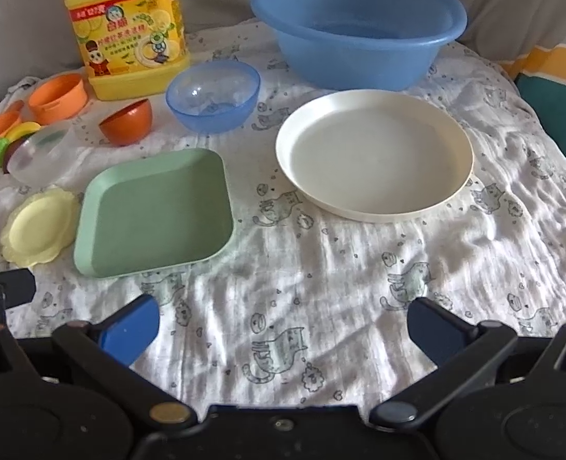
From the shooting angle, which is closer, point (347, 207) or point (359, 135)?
point (347, 207)

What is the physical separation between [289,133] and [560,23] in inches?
18.26

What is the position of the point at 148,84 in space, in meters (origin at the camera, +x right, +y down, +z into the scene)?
(-0.181, -0.193, 0.469)

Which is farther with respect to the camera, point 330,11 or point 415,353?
point 330,11

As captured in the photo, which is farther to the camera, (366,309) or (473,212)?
(473,212)

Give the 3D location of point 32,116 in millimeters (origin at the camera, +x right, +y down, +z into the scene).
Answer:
(-387, -168, 485)

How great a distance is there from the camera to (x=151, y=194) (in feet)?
1.17

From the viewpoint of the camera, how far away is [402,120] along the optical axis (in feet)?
1.31

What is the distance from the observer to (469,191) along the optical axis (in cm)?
32.3

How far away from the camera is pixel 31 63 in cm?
57.9

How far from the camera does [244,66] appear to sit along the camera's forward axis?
41.5cm

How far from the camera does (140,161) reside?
0.37 metres

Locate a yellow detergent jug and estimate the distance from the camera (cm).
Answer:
(126, 23), 40.3 cm

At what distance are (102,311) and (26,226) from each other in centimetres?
15.2

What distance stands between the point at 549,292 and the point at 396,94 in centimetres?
26.7

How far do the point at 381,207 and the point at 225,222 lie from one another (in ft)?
0.44

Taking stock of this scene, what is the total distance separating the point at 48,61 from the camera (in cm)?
57.9

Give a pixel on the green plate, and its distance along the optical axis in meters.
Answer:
(157, 211), 0.340 meters

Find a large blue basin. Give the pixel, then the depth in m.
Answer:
[359,23], 0.536 m

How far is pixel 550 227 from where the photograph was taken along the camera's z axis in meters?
0.29

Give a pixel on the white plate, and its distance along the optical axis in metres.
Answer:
(373, 155), 0.366 metres
